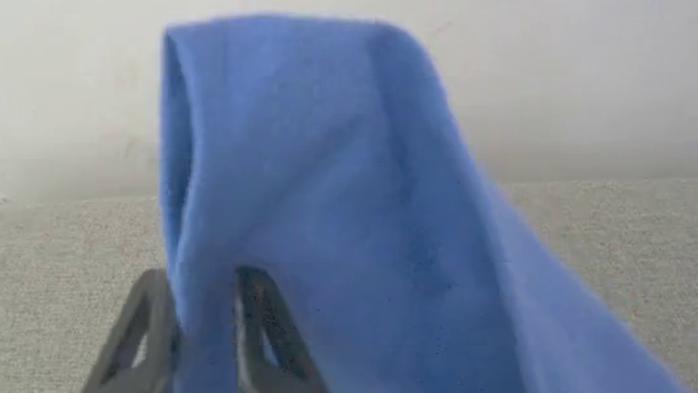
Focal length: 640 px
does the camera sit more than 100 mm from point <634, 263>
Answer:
yes
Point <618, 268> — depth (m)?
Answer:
0.290 m
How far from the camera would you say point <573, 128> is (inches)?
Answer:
16.4 in
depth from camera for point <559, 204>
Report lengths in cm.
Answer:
32.4 cm
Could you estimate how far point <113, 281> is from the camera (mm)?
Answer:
287 mm
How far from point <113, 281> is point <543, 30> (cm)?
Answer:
26.0 cm
